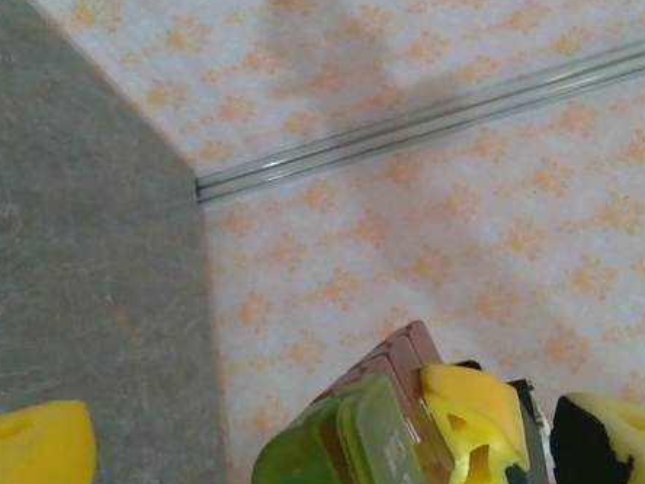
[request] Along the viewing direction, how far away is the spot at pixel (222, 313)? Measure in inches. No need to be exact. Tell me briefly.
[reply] It's 31 inches away.
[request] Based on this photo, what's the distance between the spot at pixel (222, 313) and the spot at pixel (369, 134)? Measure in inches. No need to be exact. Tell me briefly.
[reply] 13 inches or so.
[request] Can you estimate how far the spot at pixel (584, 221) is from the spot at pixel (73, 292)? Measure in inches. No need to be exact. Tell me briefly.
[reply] roughly 24 inches
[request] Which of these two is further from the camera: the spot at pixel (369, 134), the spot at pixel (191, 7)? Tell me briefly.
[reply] The farther one is the spot at pixel (369, 134).
